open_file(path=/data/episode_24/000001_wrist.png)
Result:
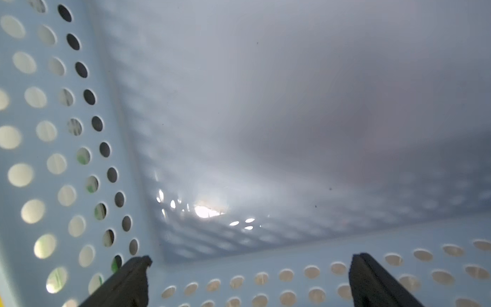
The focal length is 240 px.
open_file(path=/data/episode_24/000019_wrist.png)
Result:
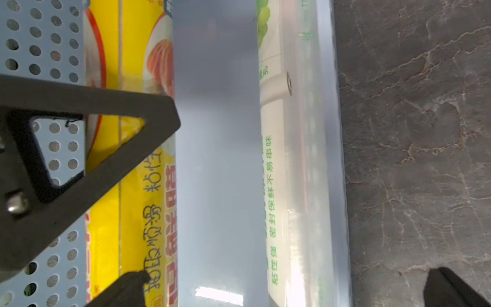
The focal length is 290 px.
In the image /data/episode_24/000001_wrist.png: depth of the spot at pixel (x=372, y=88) That's 5.3 in.
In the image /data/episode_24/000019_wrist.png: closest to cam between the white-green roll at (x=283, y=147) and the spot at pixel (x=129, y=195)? The spot at pixel (x=129, y=195) is in front.
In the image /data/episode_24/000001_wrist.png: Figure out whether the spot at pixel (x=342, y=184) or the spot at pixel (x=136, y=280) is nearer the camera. The closer one is the spot at pixel (x=136, y=280).
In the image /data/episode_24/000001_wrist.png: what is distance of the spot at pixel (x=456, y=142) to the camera It's about 5.4 in away.
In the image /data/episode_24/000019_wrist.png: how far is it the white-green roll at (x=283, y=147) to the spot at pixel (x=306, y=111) Estimated: 0.9 in.
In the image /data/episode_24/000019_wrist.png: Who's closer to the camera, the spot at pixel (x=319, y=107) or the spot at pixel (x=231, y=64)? It looks like the spot at pixel (x=319, y=107) is nearer.
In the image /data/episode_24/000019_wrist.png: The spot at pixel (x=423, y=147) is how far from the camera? About 6.8 in.
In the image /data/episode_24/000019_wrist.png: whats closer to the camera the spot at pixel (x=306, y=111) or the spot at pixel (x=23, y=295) The spot at pixel (x=306, y=111) is in front.
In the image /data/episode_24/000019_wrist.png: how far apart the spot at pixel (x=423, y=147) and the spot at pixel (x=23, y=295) Looks like 12.1 in.
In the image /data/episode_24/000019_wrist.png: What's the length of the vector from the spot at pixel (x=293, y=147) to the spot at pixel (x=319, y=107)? Around 1.0 in, point to point.
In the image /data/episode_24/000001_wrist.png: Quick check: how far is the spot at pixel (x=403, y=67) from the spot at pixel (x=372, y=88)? 0.7 in or so.
